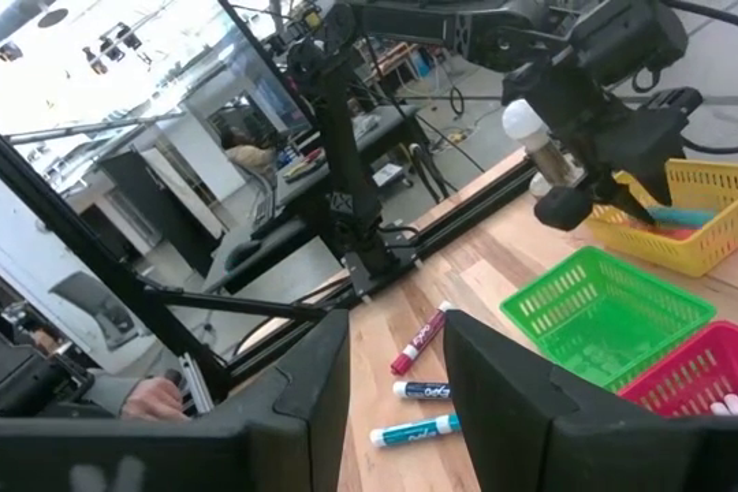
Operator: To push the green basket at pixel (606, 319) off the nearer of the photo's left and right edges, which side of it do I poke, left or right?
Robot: left
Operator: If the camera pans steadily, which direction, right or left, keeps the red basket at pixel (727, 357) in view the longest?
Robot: right
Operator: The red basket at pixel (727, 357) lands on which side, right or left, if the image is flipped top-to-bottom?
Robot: right
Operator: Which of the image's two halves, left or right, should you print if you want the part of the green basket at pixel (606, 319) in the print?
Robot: right
